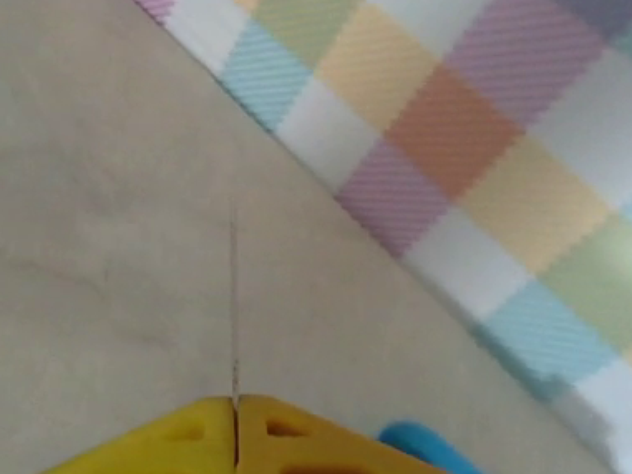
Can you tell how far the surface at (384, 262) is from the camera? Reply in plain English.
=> In this image, the depth of the surface at (384, 262) is roughly 24.7 inches.
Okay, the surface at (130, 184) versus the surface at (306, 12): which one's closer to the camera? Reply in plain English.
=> Of the surface at (130, 184) and the surface at (306, 12), the camera is closer to the surface at (130, 184).
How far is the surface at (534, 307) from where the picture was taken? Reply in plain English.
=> The camera is separated from the surface at (534, 307) by 23.5 inches.
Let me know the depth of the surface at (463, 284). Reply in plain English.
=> Judging by eye, the surface at (463, 284) is 24.5 inches from the camera.
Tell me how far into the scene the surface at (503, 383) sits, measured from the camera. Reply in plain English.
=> From the lens, the surface at (503, 383) is about 23.9 inches away.
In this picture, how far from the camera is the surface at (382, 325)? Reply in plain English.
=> Judging by eye, the surface at (382, 325) is 22.5 inches from the camera.
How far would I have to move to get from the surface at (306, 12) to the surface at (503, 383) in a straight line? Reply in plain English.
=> The actual distance between the surface at (306, 12) and the surface at (503, 383) is close to 14.8 inches.
